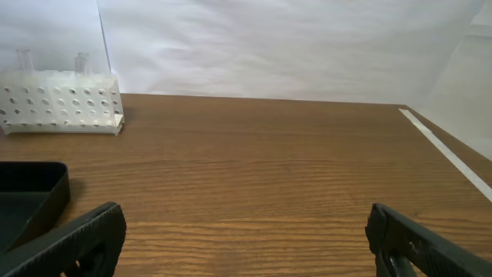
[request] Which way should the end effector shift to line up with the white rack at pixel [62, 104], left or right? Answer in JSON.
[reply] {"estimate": "left"}
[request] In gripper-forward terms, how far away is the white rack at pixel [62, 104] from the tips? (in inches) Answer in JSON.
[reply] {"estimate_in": 12.4}
